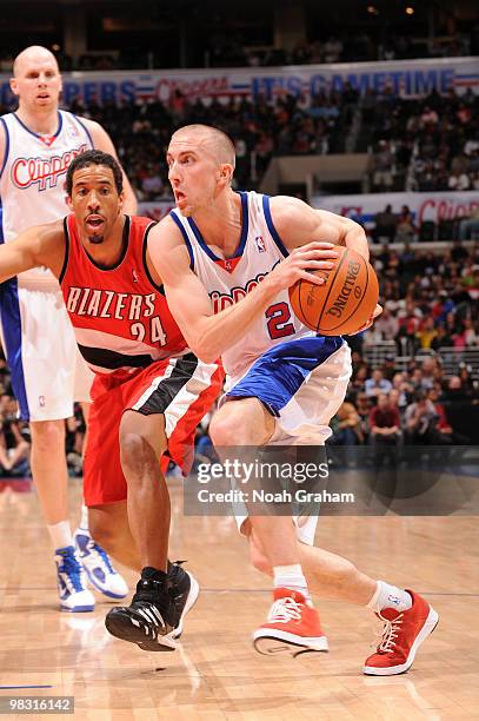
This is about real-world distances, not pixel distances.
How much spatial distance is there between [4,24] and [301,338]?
27.8m

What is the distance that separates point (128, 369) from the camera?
449 cm

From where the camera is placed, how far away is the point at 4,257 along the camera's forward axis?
4.29 m

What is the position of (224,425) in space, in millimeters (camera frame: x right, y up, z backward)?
(-51, -218, -3564)

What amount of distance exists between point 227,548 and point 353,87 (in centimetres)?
1690

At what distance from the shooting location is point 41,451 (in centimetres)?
552

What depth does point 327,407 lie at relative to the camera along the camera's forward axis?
4.03m

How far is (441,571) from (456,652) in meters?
2.00

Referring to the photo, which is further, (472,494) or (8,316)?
(472,494)

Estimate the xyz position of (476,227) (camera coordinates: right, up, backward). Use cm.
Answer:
(416, 233, -1877)

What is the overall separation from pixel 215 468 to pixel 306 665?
3.02ft

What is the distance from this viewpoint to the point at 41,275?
5500 millimetres

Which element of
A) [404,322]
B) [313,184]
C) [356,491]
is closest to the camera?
[356,491]

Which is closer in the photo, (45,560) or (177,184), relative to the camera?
(177,184)

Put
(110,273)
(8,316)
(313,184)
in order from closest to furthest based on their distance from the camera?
(110,273), (8,316), (313,184)

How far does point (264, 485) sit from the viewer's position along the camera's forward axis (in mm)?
3748

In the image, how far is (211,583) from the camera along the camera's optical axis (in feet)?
20.1

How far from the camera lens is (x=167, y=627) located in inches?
154

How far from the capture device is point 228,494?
5.50 metres

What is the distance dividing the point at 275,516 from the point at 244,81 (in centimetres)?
2051

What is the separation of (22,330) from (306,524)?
221 centimetres

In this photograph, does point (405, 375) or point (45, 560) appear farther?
point (405, 375)

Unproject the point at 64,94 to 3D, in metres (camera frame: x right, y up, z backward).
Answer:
(-3.70, 5.60, -22.50)
